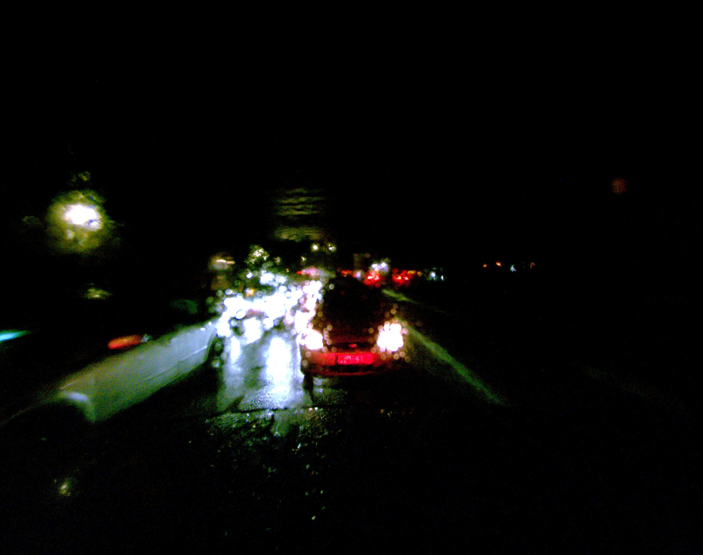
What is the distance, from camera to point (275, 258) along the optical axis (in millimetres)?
75426

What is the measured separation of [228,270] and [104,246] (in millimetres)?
12384

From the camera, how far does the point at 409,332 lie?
676 centimetres

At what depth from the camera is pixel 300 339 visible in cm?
380

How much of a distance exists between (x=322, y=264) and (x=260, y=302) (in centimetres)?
6120

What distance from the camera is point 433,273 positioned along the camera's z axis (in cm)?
6216

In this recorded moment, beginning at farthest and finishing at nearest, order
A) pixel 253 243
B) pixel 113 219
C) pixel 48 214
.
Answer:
pixel 253 243
pixel 113 219
pixel 48 214

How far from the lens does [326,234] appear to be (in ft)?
63.7

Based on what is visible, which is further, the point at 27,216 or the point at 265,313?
the point at 27,216

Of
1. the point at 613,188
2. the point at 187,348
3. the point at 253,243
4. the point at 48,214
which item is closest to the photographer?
the point at 613,188

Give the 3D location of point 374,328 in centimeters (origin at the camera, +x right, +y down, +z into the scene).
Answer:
(35, 79, 400)

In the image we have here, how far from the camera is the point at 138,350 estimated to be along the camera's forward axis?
8.63ft

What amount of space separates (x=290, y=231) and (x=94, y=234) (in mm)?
10326

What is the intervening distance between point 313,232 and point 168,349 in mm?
16096

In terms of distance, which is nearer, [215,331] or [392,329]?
[392,329]

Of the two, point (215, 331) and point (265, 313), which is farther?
point (265, 313)

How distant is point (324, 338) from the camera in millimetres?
3664

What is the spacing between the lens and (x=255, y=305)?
8.18m

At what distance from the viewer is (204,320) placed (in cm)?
428

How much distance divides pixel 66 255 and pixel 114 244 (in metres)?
2.31

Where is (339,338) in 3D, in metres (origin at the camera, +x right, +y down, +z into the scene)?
(-0.20, 0.85, 3.64)

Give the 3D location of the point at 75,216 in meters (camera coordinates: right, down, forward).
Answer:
(-11.94, -2.73, 10.64)

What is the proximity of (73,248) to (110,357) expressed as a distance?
1256 cm
